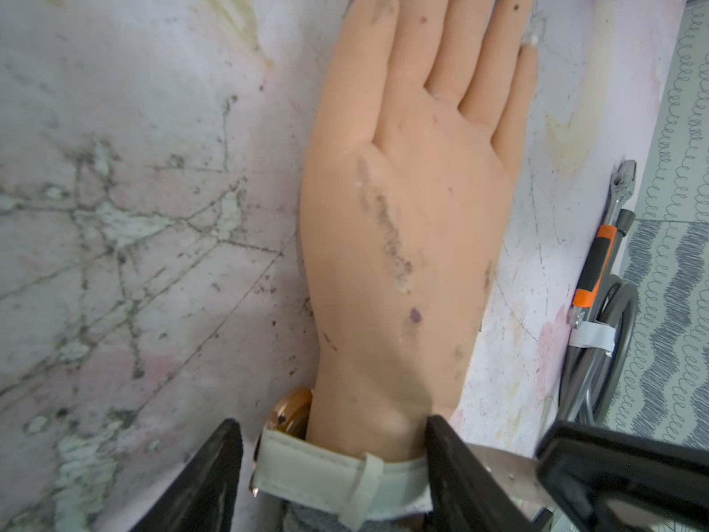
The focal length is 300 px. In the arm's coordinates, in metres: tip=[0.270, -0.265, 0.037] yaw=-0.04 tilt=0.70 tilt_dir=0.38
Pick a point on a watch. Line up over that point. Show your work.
Watch: pixel (341, 473)
Where the gripper would land: (332, 436)
Error right in the image ≈ -0.007 m (as if seen from straight overhead; perspective puts the point's pixel right of the landing spot)
Error up in the image ≈ 0.001 m
Image right, in the arm's axes = (cos(yaw), sin(yaw)) = (cos(-0.04), sin(-0.04)) = (0.999, -0.040)
Image up, in the arm's axes = (-sin(yaw), cos(yaw)) = (0.040, 0.999)
Move = error right × image right + error up × image up = -0.007 × (0.999, -0.040) + 0.001 × (0.040, 0.999) = (-0.007, 0.001) m
Target = tip + move = (0.270, -0.265) + (-0.007, 0.001) = (0.263, -0.264) m
Length of the move = √((-0.007)² + 0.001²) = 0.007 m
Lined up before the move (within 0.02 m)? 0.007 < 0.02, so yes
